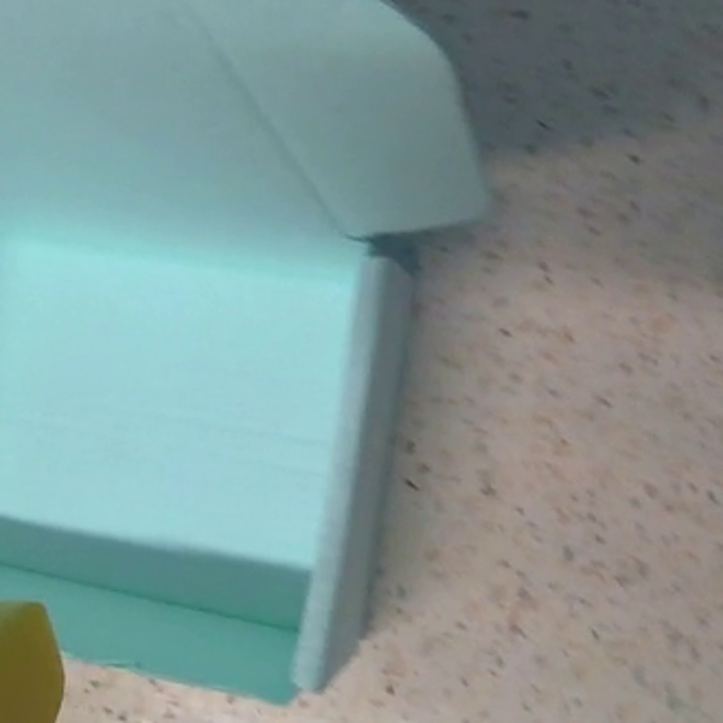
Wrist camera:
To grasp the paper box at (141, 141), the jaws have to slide left.
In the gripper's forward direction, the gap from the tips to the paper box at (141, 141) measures 0.103m.
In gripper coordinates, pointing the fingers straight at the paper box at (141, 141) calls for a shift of 0.068m left and 0.029m up.
